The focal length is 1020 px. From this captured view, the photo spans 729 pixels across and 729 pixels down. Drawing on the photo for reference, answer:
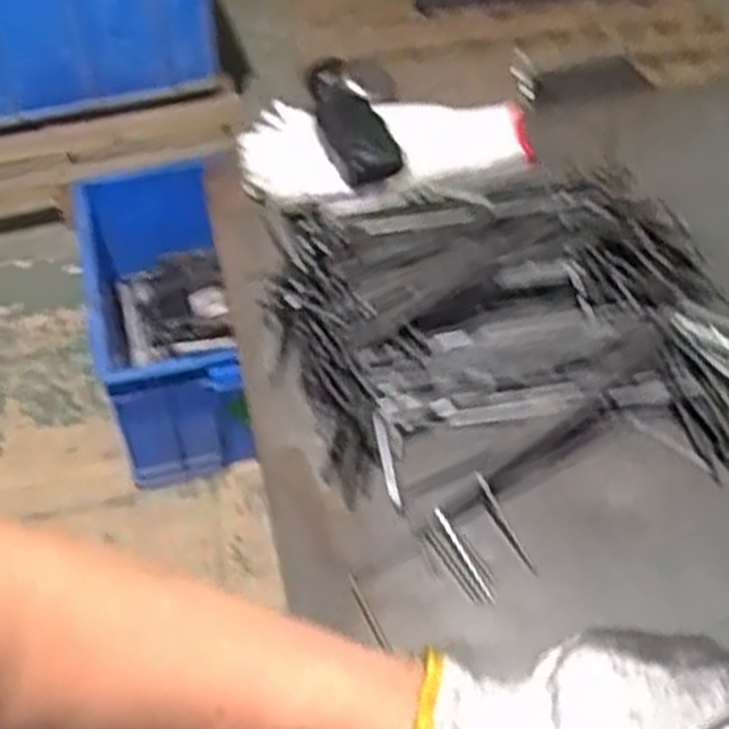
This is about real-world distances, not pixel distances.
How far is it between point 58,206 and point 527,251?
1.613 meters

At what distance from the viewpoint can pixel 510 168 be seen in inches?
30.36

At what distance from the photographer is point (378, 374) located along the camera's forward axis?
0.609m

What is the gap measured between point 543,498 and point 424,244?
20.3 cm

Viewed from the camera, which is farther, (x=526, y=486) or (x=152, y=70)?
(x=152, y=70)

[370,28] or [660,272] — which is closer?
[660,272]

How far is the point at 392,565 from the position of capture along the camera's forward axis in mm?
537

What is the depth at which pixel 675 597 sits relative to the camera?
50.2 centimetres

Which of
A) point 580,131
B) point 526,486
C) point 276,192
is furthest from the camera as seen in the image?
point 580,131

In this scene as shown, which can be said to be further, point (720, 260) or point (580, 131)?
point (580, 131)

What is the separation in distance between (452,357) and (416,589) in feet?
0.517

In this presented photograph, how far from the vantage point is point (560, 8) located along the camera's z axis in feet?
7.380

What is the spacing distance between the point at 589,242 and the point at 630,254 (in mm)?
27

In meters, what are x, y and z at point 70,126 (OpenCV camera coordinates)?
(-0.618, -0.500, 2.168)

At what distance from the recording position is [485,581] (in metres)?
0.526

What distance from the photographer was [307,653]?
1.191ft

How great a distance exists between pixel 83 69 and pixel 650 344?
1787 mm

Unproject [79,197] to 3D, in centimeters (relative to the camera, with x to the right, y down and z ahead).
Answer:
(-47.6, -27.9, 172.1)

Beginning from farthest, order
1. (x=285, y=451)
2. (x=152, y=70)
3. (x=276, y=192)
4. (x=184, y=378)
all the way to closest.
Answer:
(x=152, y=70), (x=184, y=378), (x=276, y=192), (x=285, y=451)

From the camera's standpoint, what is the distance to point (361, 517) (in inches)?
22.10

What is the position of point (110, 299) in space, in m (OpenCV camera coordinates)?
(-0.444, -0.114, 1.789)

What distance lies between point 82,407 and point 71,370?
15.9 cm

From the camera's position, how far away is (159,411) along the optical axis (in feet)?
4.734
